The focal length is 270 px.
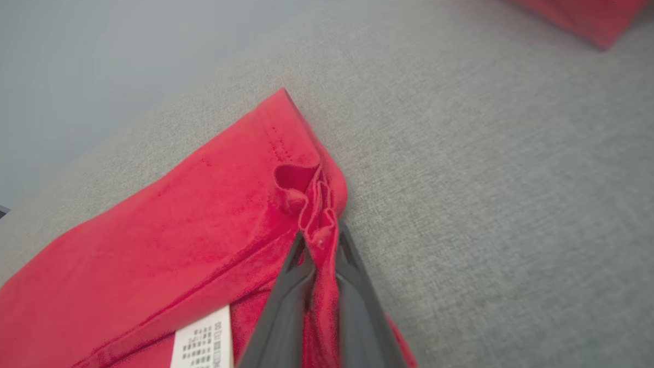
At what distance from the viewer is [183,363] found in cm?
8.8

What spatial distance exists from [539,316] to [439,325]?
0.092 ft

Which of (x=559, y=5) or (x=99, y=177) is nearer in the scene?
(x=559, y=5)

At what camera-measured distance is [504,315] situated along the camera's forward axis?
0.079 m

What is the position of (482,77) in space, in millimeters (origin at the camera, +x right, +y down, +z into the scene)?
(72, -49, 130)

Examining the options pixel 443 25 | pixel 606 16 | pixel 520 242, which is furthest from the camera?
pixel 443 25

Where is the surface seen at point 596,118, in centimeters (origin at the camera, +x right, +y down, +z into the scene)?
(10.0, -2.4, 10.1)

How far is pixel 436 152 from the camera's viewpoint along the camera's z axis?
0.384 ft

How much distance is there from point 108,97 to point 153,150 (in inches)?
18.35

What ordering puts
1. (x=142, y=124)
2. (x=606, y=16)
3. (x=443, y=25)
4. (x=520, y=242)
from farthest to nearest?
(x=142, y=124) > (x=443, y=25) > (x=606, y=16) > (x=520, y=242)

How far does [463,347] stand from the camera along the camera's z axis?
78 millimetres

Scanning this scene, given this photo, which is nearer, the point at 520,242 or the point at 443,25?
the point at 520,242

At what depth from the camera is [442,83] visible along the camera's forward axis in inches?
5.40

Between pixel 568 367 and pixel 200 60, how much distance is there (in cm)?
63.9

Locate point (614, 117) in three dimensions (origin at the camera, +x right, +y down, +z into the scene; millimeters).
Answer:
(105, -24, 98)

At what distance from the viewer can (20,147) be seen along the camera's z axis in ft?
1.822

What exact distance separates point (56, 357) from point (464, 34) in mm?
256

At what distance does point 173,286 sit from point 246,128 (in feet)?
0.270

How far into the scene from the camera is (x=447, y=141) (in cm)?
11.8

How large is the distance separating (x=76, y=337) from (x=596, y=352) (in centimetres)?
19.2

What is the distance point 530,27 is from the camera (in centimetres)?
13.6

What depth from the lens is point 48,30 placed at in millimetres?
440

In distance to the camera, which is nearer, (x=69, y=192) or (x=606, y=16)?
(x=606, y=16)
